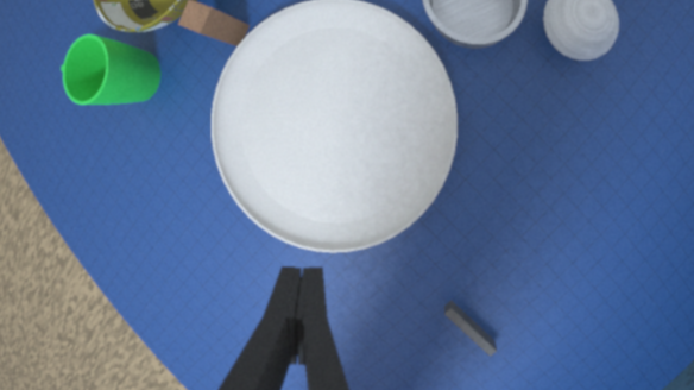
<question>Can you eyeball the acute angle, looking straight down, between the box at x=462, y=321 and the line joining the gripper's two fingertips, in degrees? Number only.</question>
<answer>41</answer>
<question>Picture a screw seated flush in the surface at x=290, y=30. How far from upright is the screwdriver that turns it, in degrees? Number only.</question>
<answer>24</answer>
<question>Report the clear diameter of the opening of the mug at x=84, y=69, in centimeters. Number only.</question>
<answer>6</answer>
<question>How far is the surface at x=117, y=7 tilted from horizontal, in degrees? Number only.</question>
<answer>68</answer>
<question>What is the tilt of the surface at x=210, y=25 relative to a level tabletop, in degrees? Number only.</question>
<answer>89</answer>
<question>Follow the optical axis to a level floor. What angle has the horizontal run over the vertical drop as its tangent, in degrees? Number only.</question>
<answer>16</answer>
